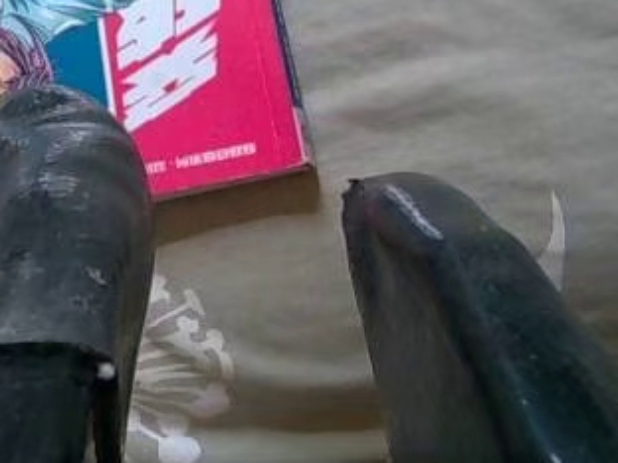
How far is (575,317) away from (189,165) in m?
0.180

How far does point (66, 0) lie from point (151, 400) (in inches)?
5.20

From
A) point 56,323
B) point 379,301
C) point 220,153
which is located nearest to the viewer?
point 56,323

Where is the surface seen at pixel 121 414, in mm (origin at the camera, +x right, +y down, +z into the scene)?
(-15, 15, 65)

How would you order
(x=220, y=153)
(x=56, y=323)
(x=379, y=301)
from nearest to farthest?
(x=56, y=323), (x=379, y=301), (x=220, y=153)

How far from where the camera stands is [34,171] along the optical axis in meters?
0.075

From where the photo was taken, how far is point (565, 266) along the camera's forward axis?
258 mm

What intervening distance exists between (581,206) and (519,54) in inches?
2.00

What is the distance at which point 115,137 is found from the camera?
0.287 ft

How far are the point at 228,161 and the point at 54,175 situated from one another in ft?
0.537

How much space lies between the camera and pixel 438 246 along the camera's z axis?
0.248 feet

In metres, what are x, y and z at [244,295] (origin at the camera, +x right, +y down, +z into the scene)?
(-0.021, 0.020, 0.252)

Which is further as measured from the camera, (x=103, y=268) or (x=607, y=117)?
(x=607, y=117)

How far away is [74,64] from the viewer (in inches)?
9.33

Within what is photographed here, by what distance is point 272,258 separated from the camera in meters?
0.250

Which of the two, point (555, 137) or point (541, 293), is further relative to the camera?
point (555, 137)

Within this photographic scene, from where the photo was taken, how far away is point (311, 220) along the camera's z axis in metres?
0.249

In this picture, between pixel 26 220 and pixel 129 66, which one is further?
pixel 129 66

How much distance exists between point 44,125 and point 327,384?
0.628ft

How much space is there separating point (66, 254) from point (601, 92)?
220mm

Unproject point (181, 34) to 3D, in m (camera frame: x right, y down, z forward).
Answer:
(-0.041, -0.061, 0.239)

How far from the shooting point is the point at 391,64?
24.8cm

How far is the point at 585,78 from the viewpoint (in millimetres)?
250
